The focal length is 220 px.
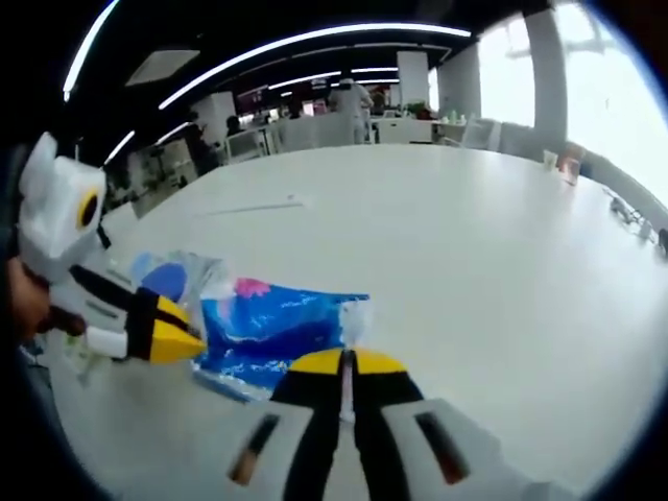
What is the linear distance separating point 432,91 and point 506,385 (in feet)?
19.326

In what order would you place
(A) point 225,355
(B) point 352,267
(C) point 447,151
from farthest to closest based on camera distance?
1. (C) point 447,151
2. (B) point 352,267
3. (A) point 225,355

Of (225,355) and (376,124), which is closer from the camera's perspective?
(225,355)

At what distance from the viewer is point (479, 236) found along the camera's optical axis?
24.2 centimetres

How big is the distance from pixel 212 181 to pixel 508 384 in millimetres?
954

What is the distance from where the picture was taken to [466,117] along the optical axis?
2.372 m

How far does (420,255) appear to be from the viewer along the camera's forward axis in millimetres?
227

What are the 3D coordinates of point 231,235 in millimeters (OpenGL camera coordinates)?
(-178, 30, -314)

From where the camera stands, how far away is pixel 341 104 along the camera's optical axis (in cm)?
207.3

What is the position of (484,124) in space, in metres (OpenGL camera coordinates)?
(1.617, 1.485, -1.784)

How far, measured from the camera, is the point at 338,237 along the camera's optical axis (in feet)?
0.894

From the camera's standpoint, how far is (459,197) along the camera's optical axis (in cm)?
33.8

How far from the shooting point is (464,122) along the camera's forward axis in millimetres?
2259

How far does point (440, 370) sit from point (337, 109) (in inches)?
105.50

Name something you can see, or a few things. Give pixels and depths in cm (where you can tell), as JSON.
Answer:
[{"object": "strip", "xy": [256, 208], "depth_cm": 38.9}, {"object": "packet", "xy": [273, 326], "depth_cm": 14.9}, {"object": "orange cup", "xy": [569, 162]}]

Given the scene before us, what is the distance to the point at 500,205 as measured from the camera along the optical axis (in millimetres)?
308

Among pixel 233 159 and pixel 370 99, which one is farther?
pixel 233 159

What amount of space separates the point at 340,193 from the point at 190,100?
20.847ft
